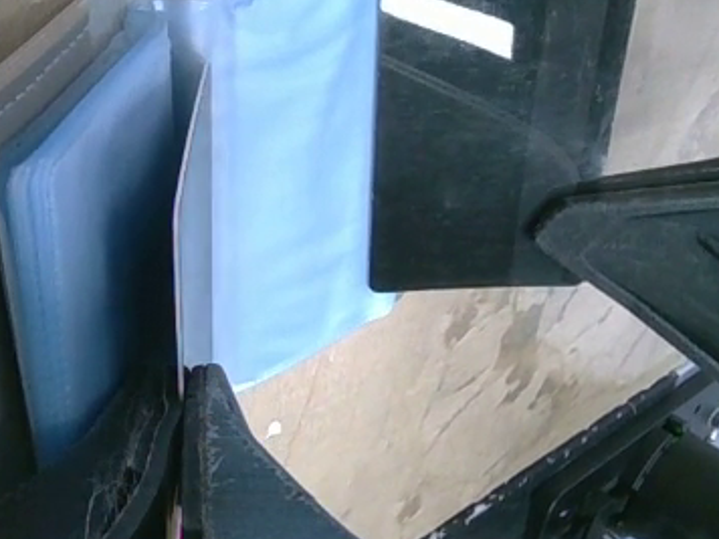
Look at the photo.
Relative to the camera, the spot at pixel (574, 154) sits at a depth of 21cm.
In camera coordinates, the spot at pixel (253, 313) has a depth of 19cm.
The spot at pixel (552, 338) is more remote from the camera than the spot at pixel (184, 103) by 21cm.
The camera's distance to the spot at pixel (542, 110) comes out to 20cm.
For the spot at pixel (588, 319) versus the spot at pixel (435, 192), the deeper object is the spot at pixel (588, 319).
The spot at pixel (435, 192) and the spot at pixel (574, 154) are 3cm apart.
